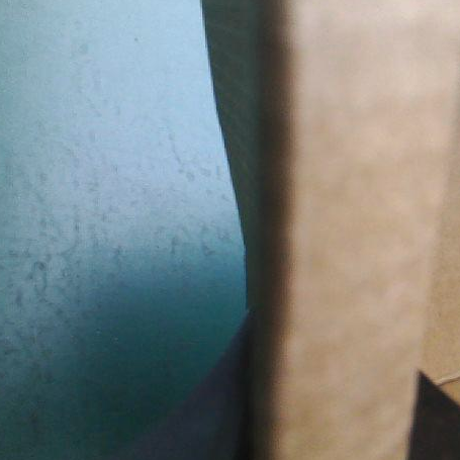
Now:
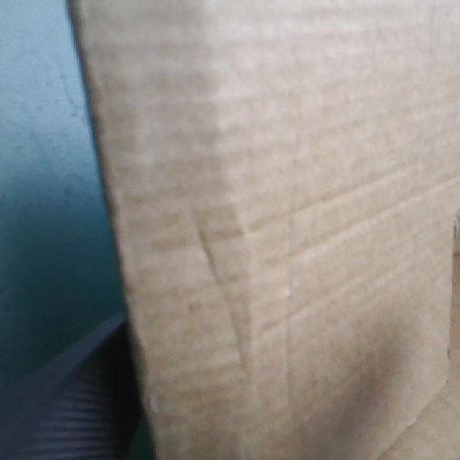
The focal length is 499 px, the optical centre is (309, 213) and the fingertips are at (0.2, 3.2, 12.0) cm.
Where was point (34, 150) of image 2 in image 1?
[147, 204]
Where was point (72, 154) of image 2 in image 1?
[178, 207]
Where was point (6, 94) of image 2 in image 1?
[123, 155]
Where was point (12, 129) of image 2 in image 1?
[128, 186]
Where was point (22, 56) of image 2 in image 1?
[137, 120]
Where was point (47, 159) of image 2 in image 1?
[157, 212]
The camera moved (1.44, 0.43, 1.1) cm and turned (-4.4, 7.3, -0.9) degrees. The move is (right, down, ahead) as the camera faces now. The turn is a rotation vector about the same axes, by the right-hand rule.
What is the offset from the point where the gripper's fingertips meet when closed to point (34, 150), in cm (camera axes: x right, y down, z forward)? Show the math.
In image 1: (147, 204)
Lens distortion: small, but the shift is too small to rely on once the turn is undone
Estimated depth ≈ 27.6 cm
Right of the camera ≈ -15.0 cm
Down from the camera ≈ -3.5 cm
From the fingertips = (right, down, depth) - fingertips = (-15.0, -3.5, 27.6) - (0.2, 3.2, 12.0) = (-15.2, -6.7, 15.6) cm
Between the fingers? no
